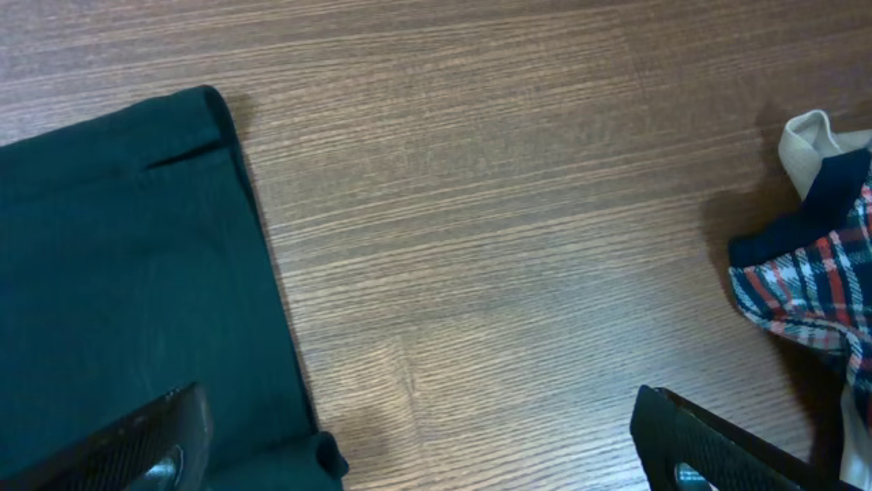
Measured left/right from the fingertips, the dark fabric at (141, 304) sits 14.9 cm to the left.
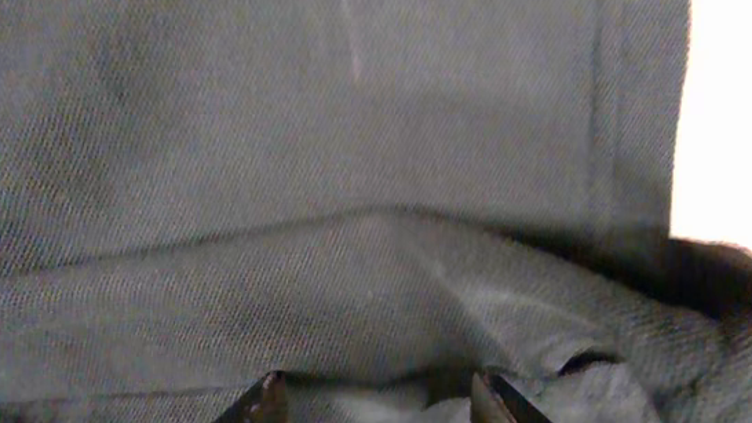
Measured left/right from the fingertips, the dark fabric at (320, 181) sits 1.6 cm to the left.
